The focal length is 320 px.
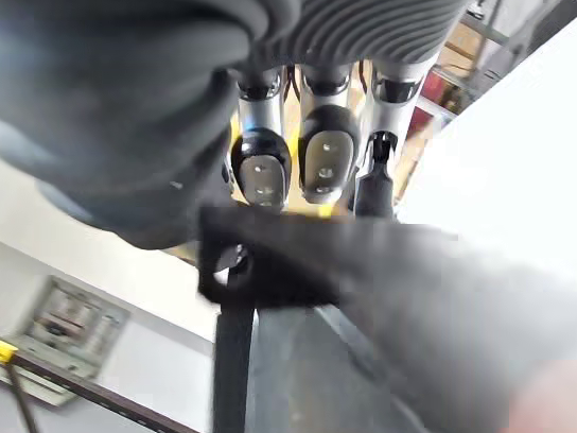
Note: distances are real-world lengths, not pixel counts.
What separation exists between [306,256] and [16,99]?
61 millimetres

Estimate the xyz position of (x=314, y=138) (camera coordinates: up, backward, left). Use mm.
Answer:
(28, -114, -9)

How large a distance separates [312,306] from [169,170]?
0.048m

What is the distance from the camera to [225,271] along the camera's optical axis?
90mm

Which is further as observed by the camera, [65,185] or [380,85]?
[380,85]

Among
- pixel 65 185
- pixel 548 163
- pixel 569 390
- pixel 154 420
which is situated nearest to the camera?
pixel 569 390

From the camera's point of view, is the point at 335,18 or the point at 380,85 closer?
the point at 335,18

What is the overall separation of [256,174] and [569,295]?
0.094 m

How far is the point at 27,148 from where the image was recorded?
62 millimetres

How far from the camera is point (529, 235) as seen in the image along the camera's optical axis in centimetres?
13.9

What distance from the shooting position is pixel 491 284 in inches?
2.57

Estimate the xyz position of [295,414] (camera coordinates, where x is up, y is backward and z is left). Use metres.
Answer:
(-0.044, -0.071, -0.002)

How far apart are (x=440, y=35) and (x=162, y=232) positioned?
0.101 m

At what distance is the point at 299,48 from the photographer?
74mm

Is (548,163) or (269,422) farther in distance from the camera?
(548,163)

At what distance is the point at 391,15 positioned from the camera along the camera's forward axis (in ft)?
0.222

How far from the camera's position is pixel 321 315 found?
0.257 feet

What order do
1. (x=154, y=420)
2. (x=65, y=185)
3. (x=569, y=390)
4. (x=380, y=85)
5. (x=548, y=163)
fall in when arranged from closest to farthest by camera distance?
1. (x=569, y=390)
2. (x=65, y=185)
3. (x=380, y=85)
4. (x=548, y=163)
5. (x=154, y=420)

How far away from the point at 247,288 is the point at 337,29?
6.4 centimetres

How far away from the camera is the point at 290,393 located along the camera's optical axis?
75 millimetres

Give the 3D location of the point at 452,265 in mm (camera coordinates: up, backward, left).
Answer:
(-11, -69, -36)

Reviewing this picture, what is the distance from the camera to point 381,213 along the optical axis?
0.120 metres

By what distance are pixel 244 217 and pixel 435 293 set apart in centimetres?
4.7
